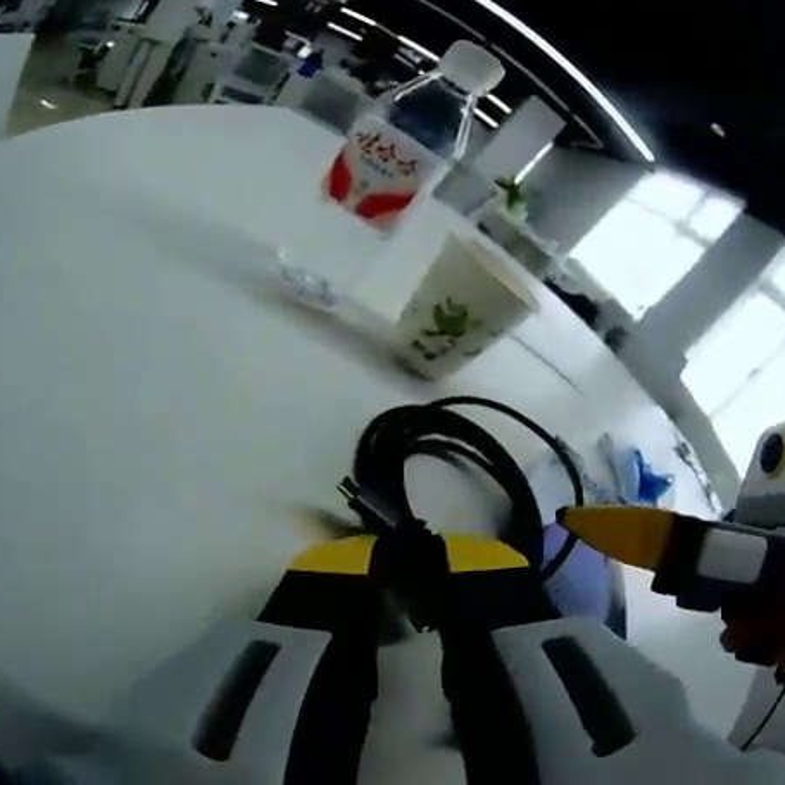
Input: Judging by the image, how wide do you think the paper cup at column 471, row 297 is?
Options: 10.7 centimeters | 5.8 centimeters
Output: 5.8 centimeters
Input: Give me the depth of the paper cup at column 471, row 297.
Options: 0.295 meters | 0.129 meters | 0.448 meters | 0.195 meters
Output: 0.195 meters
